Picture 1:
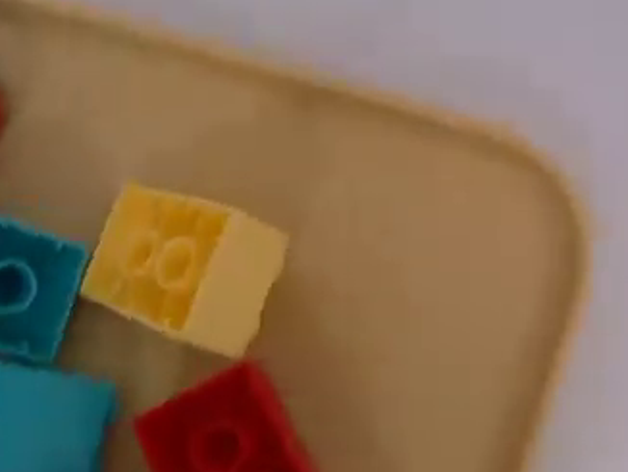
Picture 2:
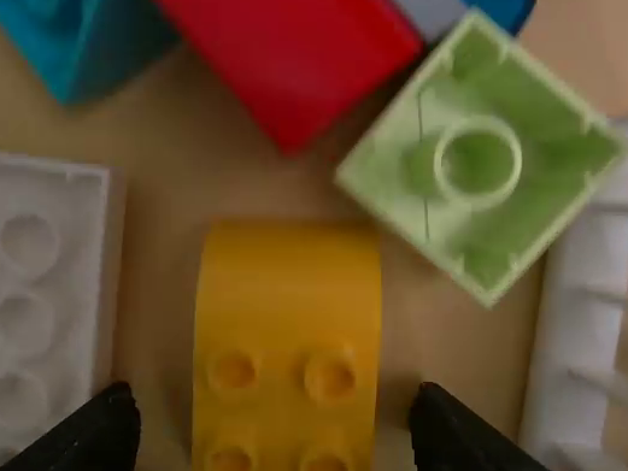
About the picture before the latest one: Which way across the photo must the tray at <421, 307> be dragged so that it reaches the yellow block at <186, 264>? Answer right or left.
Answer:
left
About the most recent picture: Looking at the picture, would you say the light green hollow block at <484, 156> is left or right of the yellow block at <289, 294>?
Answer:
right
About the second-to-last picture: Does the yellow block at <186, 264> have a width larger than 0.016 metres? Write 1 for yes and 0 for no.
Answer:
1
